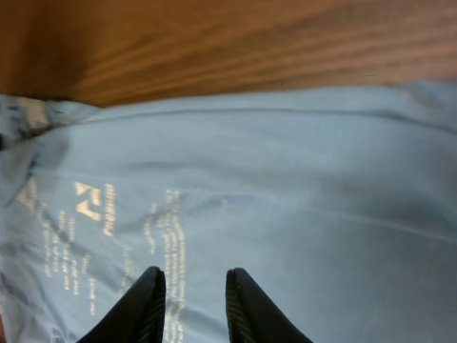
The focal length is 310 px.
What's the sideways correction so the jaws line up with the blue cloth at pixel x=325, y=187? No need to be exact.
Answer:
Something like 0.08m right.
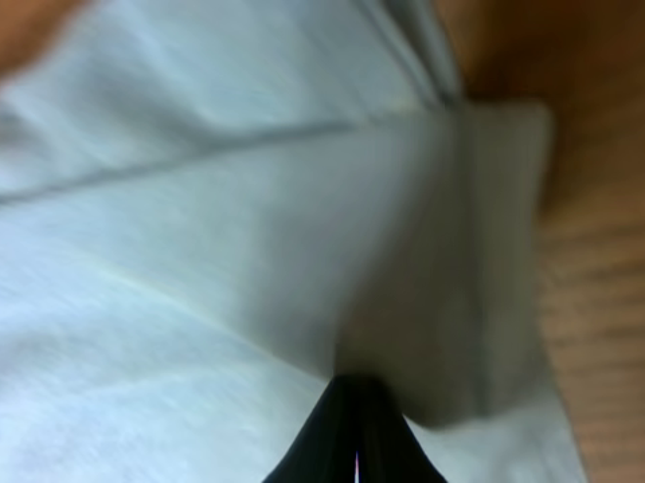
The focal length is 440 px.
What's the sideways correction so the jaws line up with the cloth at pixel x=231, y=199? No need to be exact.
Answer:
Something like 0.03m left.
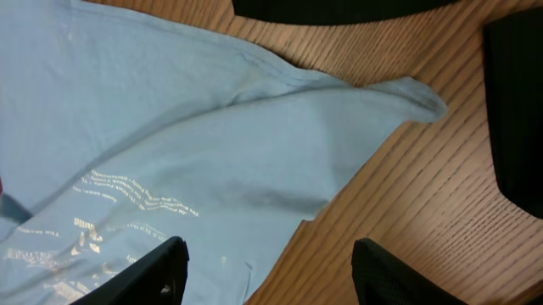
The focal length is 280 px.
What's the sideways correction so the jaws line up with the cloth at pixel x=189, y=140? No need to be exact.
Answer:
Something like 0.08m left.
